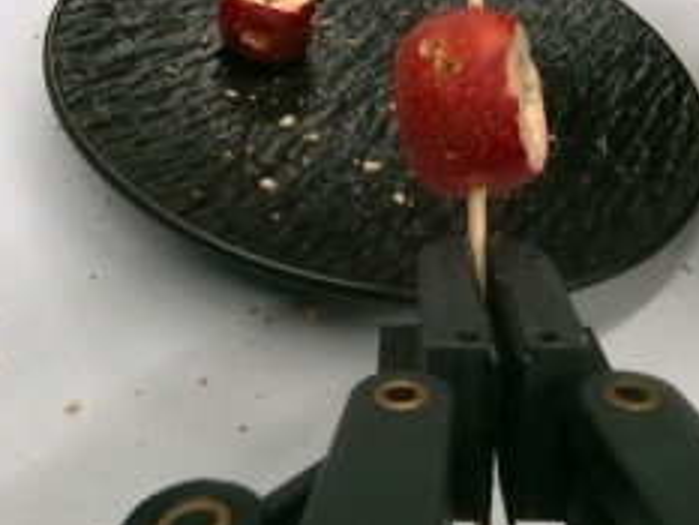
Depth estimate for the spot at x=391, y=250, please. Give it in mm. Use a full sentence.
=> The spot at x=391, y=250 has a depth from the camera of 160 mm.
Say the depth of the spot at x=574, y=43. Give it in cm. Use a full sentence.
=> Seen from the camera, the spot at x=574, y=43 lies at a depth of 24.0 cm.
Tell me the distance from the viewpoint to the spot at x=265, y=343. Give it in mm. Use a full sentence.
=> The spot at x=265, y=343 has a depth from the camera of 160 mm.
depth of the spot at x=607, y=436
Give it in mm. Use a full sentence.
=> From where the picture was taken, the spot at x=607, y=436 is about 61 mm away.
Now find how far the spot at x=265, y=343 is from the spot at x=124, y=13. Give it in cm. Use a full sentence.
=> Measured in 3D, the distance from the spot at x=124, y=13 to the spot at x=265, y=343 is 12.0 cm.
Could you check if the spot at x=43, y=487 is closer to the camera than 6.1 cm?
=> No
